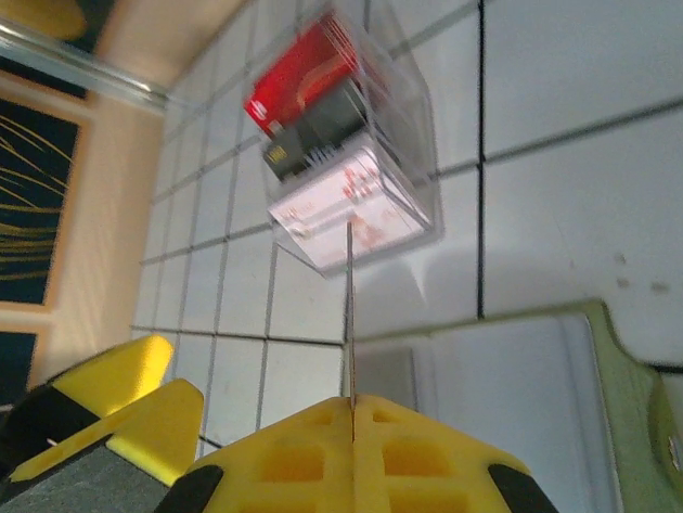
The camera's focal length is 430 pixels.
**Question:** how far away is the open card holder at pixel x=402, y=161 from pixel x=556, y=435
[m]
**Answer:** Best guess: 0.150m.

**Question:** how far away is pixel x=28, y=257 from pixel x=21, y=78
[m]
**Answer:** Best guess: 0.285m.

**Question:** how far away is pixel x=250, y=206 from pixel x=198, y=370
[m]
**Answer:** Best guess: 0.180m.

